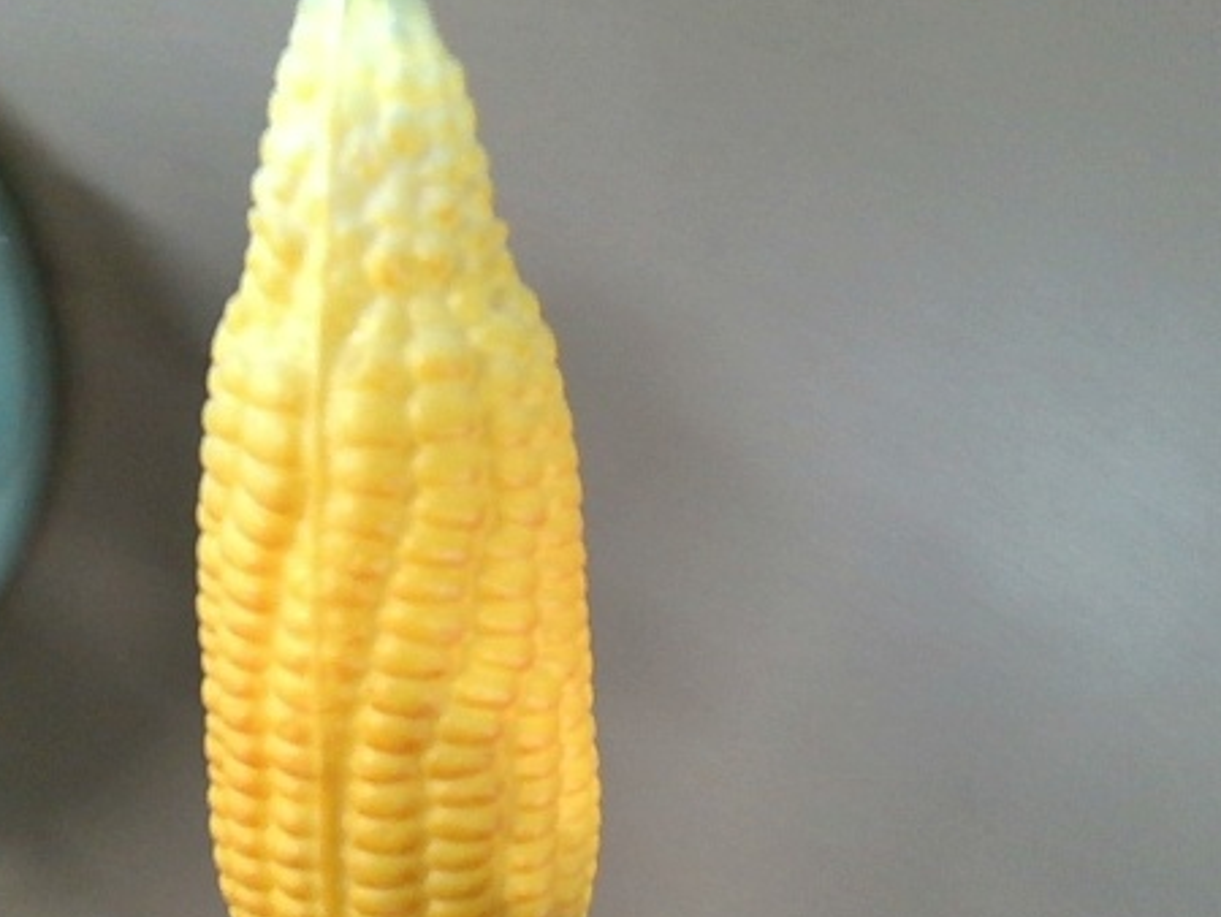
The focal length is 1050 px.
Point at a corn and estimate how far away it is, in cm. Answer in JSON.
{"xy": [394, 636], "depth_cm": 10.2}
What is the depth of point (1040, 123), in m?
0.270
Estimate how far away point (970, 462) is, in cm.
29.2
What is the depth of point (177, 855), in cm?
37.3
